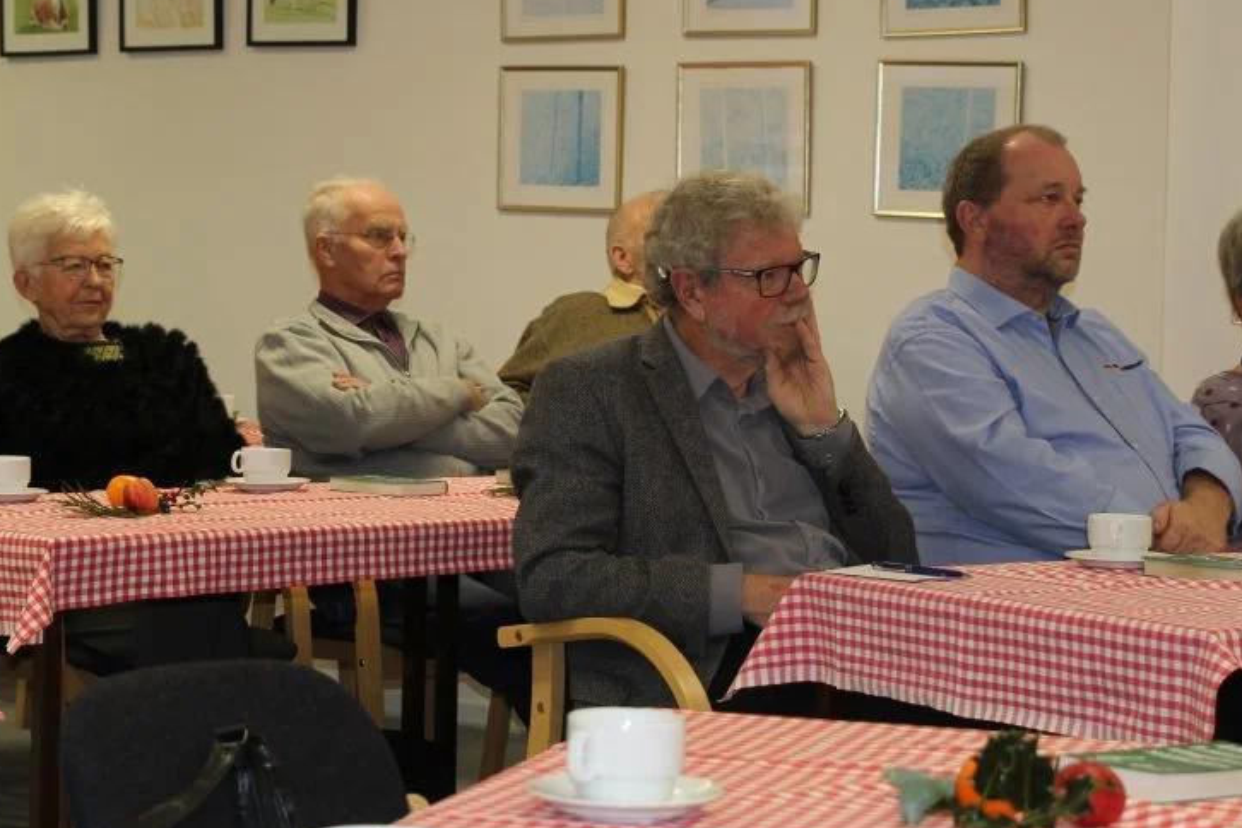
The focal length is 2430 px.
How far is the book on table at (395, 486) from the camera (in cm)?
507.8
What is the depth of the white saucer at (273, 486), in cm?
498.8
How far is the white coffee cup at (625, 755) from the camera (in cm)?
197.0
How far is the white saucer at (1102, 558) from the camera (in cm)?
380.5
